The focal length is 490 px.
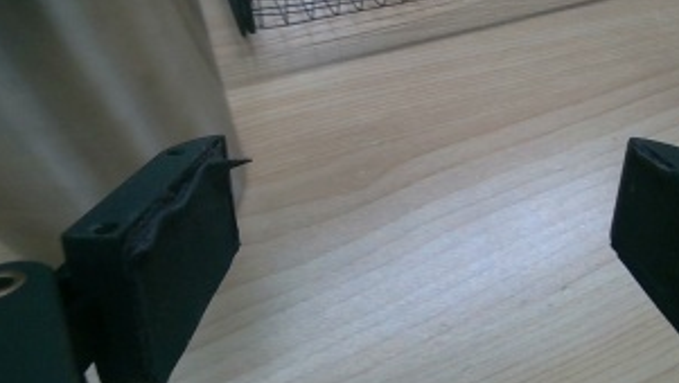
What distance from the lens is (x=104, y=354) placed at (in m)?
0.07

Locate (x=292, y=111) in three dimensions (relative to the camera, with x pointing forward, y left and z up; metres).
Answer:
(0.226, 0.021, 0.037)

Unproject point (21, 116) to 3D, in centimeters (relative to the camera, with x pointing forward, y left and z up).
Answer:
(11.2, 6.8, 1.7)

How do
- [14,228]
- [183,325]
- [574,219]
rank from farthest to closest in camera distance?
[574,219] > [14,228] > [183,325]

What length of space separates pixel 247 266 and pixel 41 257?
0.06 meters

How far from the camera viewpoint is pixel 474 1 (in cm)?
26.8

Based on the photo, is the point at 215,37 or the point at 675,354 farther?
the point at 215,37

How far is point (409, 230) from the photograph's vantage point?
194 millimetres

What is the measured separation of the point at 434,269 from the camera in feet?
0.61

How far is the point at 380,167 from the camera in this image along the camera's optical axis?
0.687 ft

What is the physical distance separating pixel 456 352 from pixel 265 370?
6.5cm

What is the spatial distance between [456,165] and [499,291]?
0.06 m

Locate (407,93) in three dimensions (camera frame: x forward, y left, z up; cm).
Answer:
(23.1, -3.3, 4.7)

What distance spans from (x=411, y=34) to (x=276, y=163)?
105mm

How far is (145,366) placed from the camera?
0.238 ft

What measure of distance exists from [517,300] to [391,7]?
0.560 feet

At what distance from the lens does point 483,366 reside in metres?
0.17

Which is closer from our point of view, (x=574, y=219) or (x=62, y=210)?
(x=62, y=210)

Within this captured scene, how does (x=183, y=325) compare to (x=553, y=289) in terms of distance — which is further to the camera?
(x=553, y=289)

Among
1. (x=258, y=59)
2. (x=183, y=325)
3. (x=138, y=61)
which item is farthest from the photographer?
(x=258, y=59)

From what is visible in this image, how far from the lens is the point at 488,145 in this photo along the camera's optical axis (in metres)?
0.21

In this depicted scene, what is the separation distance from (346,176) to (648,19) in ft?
0.68

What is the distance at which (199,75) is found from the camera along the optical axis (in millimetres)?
144
